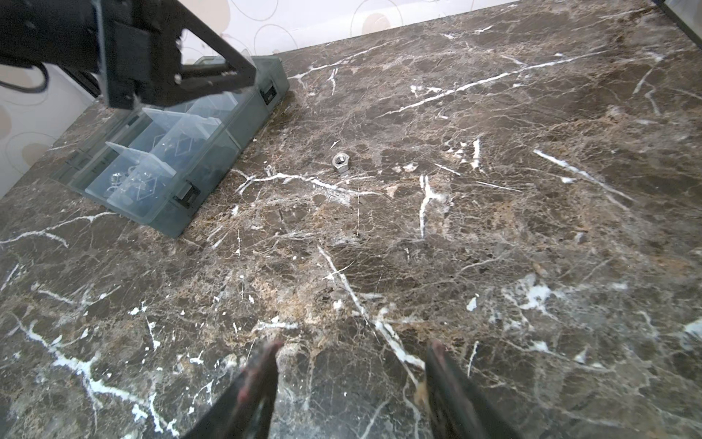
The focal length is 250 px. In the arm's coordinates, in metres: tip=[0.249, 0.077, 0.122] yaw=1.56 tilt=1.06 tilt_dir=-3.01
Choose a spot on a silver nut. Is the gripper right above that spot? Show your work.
Silver nut: pixel (340, 162)
Going straight down, the gripper lands at: (387, 374)
Gap right in the image ≈ -0.042 m
Gap up in the image ≈ 0.214 m
Image right, in the arm's axes = (cos(yaw), sin(yaw)) = (cos(1.56), sin(1.56)) = (0.011, 1.000)
Image up, in the arm's axes = (-sin(yaw), cos(yaw)) = (-1.000, 0.011)
Move = gap right · image right + gap up · image up = -0.042 · (0.011, 1.000) + 0.214 · (-1.000, 0.011) = (-0.214, -0.040) m
New position = tip + move = (0.249, 0.077) + (-0.214, -0.040) = (0.035, 0.037) m
Length of the move = √((-0.214)² + (-0.040)²) = 0.218 m
Lined up (within 0.02 m)? 0.218 ≥ 0.02, so no
